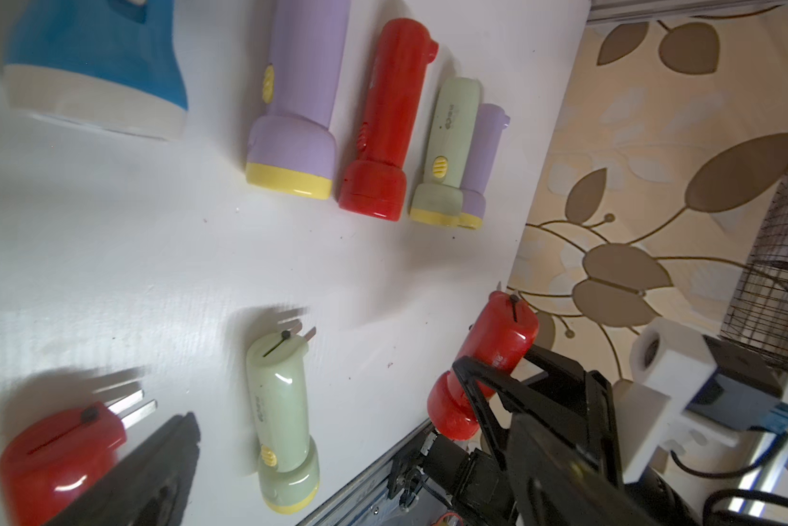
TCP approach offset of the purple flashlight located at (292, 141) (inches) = 3.8
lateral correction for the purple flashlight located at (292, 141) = left
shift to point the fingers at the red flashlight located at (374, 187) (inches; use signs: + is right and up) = [0.6, 1.1]
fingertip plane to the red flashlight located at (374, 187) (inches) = 5.7
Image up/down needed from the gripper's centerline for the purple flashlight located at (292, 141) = up
